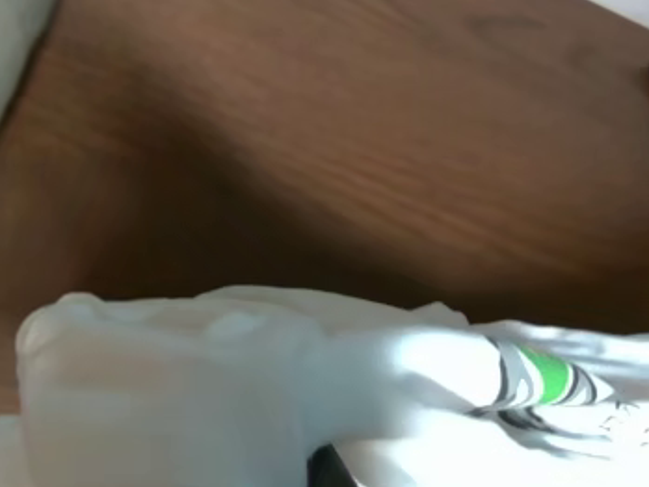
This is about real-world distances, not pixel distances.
Euclidean the spot at <114, 210>–the spot at <357, 197> = 19cm
the spot at <408, 292> distance from the spot at <536, 218> = 17cm
the spot at <545, 216> z-depth = 58cm
camera proximity the spot at <408, 292> vs the spot at <536, 218> = the spot at <408, 292>
the spot at <357, 197> vs the spot at <114, 210> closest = the spot at <114, 210>
the spot at <473, 51> z distance from camera = 60cm
